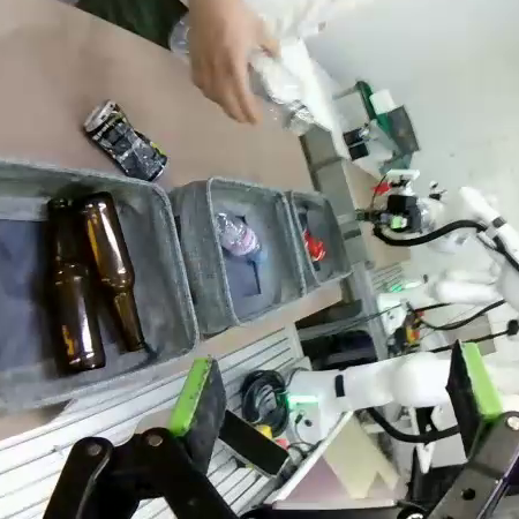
1. Does the can fit in 2.7 cm of space side to side? Write 1 for yes and 0 for no.
0
2. The can — depth? Measure in centimeters.
52.7
